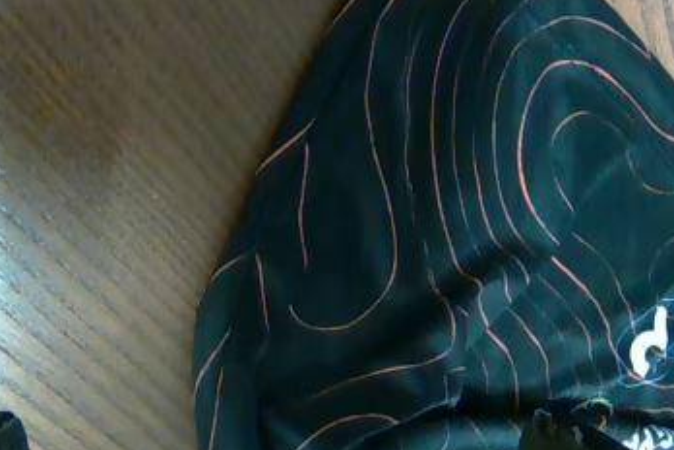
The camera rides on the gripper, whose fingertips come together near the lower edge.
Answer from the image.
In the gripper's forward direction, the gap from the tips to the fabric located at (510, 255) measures 5 inches.
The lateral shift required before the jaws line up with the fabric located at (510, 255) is 3 inches to the right.
